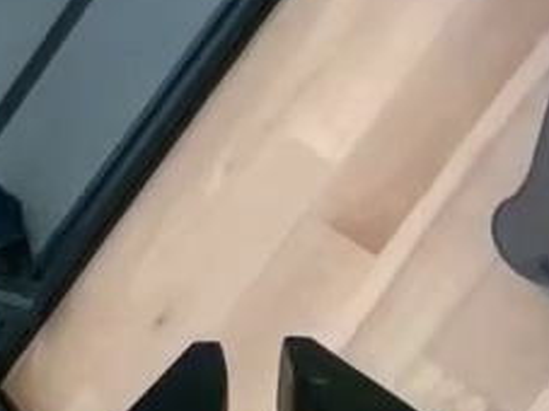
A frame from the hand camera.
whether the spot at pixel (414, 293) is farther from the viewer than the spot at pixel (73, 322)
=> No.
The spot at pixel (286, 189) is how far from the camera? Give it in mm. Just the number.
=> 423
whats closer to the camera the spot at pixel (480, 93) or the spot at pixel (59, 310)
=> spot at pixel (480, 93)
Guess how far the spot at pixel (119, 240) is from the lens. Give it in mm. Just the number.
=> 458
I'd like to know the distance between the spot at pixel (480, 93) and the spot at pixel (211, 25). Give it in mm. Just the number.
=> 166
